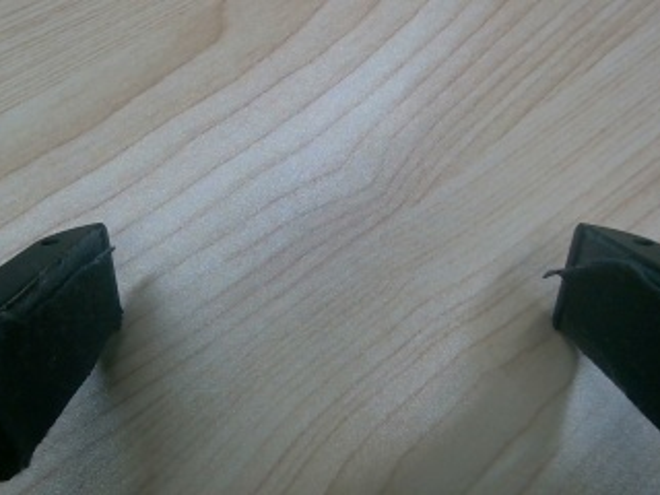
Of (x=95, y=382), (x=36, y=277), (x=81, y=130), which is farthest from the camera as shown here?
(x=81, y=130)

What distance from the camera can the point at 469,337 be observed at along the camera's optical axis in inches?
3.87

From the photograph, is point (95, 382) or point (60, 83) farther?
point (60, 83)

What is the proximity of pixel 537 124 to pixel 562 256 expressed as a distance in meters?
0.038

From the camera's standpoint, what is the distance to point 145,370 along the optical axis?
0.296 feet

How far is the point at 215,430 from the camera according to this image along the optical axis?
8.7 cm

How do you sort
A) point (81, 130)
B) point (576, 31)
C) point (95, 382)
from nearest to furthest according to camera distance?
point (95, 382) < point (81, 130) < point (576, 31)

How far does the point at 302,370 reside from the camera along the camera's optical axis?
0.093 m

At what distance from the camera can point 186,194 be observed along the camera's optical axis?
0.350 ft

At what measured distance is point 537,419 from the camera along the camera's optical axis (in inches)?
3.65

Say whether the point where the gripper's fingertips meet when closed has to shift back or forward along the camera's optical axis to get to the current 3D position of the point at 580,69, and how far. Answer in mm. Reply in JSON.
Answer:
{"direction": "forward", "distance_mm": 19}

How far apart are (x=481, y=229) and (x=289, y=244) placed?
4.6 cm

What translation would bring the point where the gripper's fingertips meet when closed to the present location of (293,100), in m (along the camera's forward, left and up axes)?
(0.008, 0.013, 0.042)

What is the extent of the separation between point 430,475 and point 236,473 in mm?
37

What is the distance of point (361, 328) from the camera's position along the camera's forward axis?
0.319 feet

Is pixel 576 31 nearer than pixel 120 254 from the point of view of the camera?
No

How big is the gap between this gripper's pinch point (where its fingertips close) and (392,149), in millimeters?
30

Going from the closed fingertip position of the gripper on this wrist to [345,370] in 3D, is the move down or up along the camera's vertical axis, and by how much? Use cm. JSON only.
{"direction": "down", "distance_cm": 2.4}

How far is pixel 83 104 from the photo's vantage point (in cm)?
11.6

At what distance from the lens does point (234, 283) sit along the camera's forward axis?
99 millimetres

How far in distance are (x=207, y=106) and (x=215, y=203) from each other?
0.098ft

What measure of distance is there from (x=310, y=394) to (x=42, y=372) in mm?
49

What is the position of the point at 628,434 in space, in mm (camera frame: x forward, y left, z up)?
(93, -60, -38)

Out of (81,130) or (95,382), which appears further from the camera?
(81,130)

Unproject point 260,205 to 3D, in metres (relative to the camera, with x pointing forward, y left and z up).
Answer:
(0.107, 0.017, 0.010)

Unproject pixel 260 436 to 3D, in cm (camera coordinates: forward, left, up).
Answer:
(8.7, 1.4, -3.7)

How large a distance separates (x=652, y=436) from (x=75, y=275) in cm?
11.3
